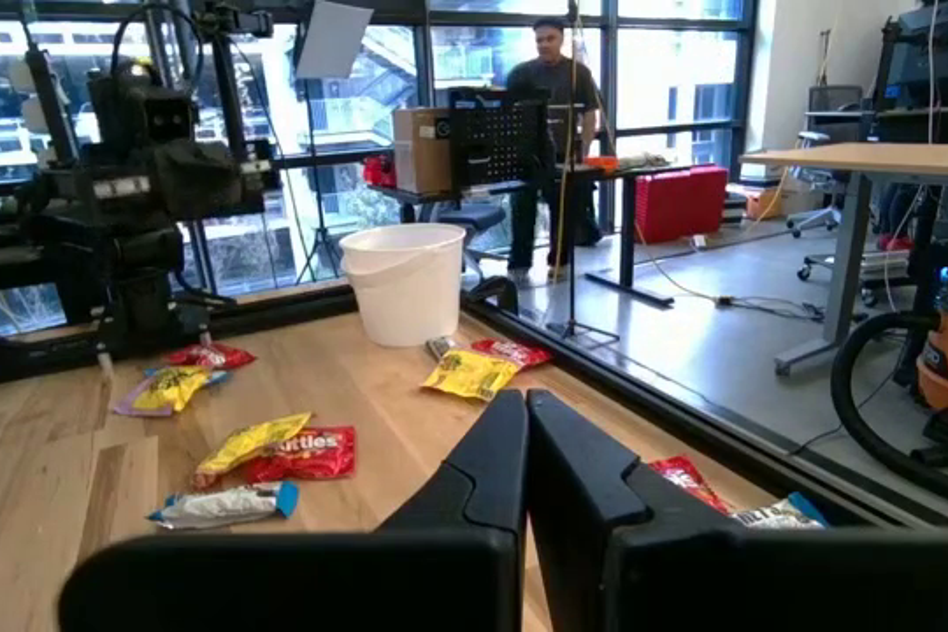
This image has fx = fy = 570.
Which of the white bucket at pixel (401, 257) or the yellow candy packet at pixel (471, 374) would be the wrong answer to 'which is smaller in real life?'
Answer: The white bucket.
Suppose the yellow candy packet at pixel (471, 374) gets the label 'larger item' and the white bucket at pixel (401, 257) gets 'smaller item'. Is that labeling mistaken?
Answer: Yes.
